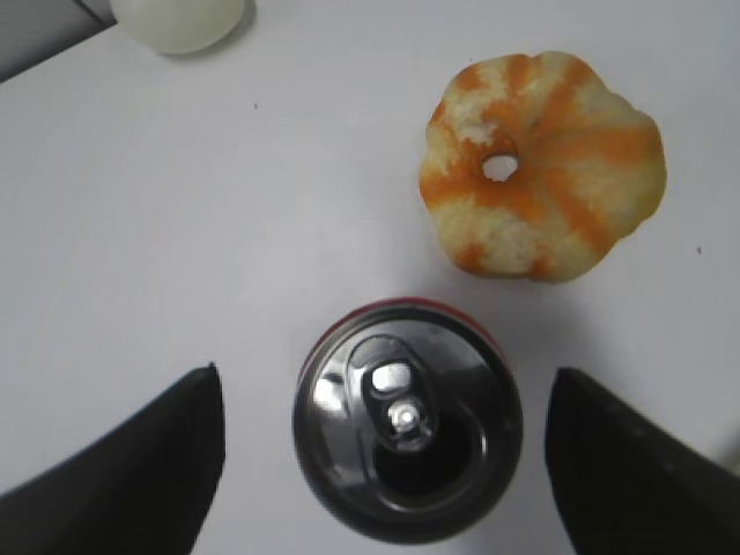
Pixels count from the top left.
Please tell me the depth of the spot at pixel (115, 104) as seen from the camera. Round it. Roughly 30 centimeters from the viewpoint.
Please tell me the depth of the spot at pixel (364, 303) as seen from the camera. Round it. Roughly 28 centimeters from the viewpoint.
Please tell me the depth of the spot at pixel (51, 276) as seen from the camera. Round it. Roughly 29 centimeters from the viewpoint.
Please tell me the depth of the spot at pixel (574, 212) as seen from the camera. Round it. Roughly 23 centimeters from the viewpoint.
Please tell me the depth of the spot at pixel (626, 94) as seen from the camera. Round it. Roughly 28 centimeters from the viewpoint.
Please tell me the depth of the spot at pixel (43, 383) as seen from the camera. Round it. Roughly 29 centimeters from the viewpoint.
